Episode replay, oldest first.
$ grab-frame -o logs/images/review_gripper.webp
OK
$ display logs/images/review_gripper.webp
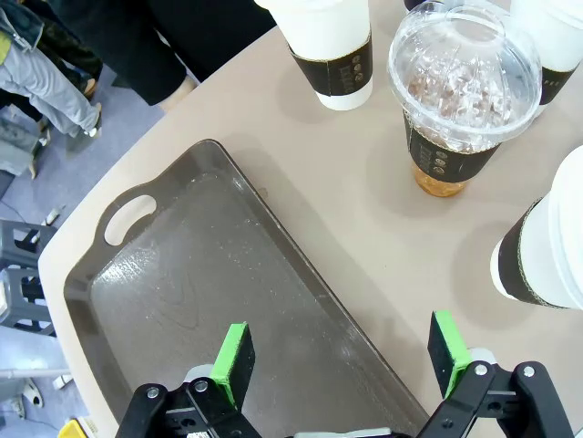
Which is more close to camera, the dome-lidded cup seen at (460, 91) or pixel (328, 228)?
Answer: The dome-lidded cup seen at (460, 91).
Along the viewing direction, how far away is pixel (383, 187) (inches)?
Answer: 11.7 in.
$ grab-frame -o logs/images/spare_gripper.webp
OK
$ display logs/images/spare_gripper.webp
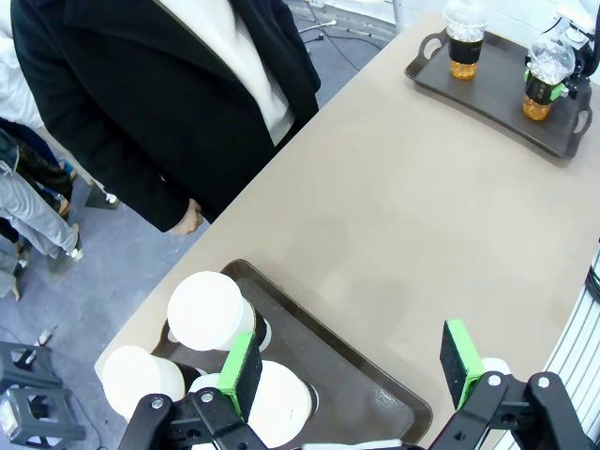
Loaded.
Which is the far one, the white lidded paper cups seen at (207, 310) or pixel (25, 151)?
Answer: Pixel (25, 151).
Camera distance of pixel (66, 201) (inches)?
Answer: 82.3 in.
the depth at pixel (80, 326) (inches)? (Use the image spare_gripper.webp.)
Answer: 64.6 in.
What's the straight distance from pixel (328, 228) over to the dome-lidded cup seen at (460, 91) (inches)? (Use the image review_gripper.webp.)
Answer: 7.3 in.
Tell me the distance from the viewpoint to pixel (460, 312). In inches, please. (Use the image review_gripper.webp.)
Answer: 9.9 in.
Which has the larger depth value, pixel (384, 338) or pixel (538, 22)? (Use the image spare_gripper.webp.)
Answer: Pixel (538, 22).
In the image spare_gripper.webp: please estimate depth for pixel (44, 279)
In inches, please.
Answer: 73.6 in.
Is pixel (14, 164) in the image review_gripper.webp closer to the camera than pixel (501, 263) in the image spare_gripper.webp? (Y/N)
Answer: N.
